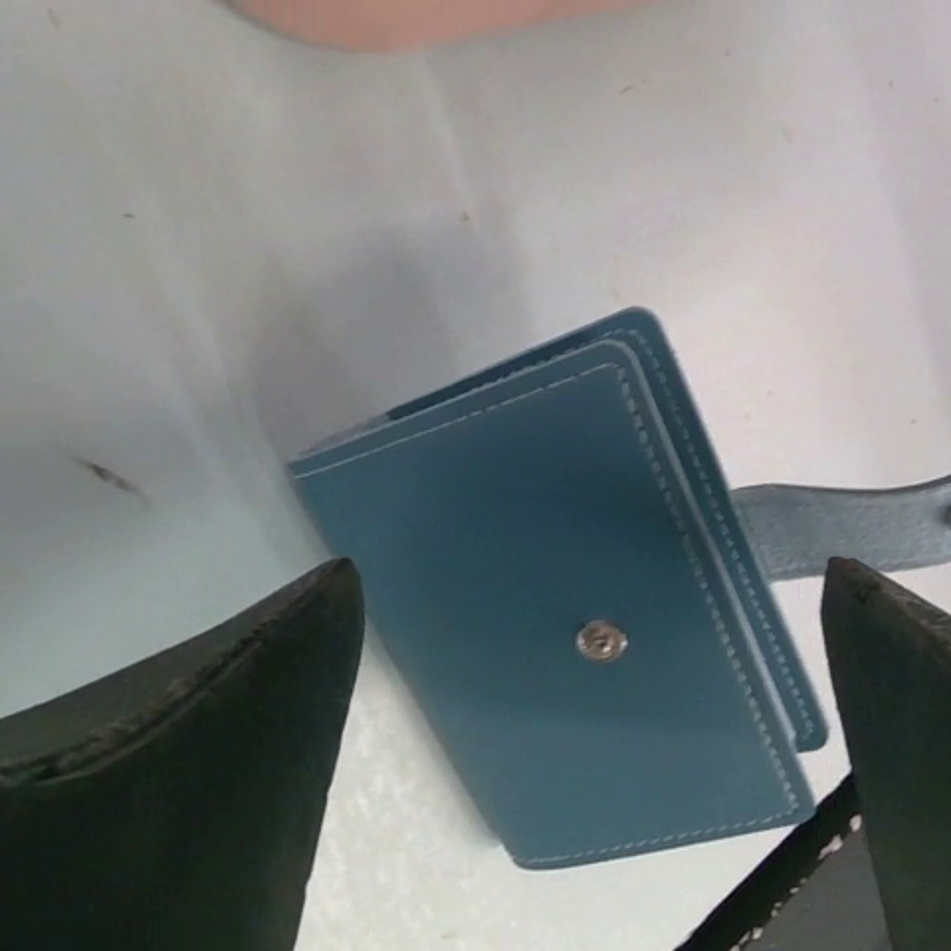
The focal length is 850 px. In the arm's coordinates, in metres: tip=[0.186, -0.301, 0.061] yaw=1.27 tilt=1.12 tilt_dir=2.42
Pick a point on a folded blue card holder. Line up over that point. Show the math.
Folded blue card holder: pixel (559, 597)
Spot straight below the gripper: (563, 579)
Error right in the picture ≈ 0.002 m
Error up in the picture ≈ -0.004 m
Picture right, in the arm's axes = (cos(yaw), sin(yaw)) = (cos(1.27), sin(1.27)) = (0.296, 0.955)
Picture up, in the arm's axes = (-sin(yaw), cos(yaw)) = (-0.955, 0.296)
Move = error right × picture right + error up × picture up = 0.002 × (0.296, 0.955) + (-0.004) × (-0.955, 0.296) = (0.004, 0.001) m
New position = tip + move = (0.186, -0.301) + (0.004, 0.001) = (0.190, -0.300) m
Length of the move = √(0.004² + 0.001²) = 0.004 m
Lined up already (within 0.02 m)? 0.004 < 0.02, so yes
